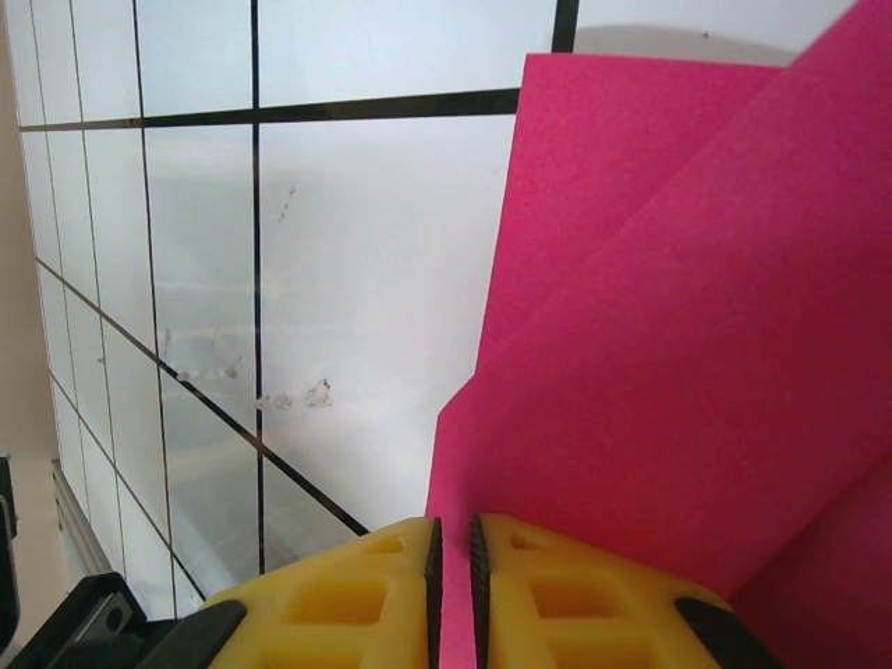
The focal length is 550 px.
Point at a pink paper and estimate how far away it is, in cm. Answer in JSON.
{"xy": [691, 396], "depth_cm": 6.5}
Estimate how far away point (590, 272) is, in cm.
7.1
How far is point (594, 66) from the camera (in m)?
0.072
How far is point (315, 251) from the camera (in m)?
0.137
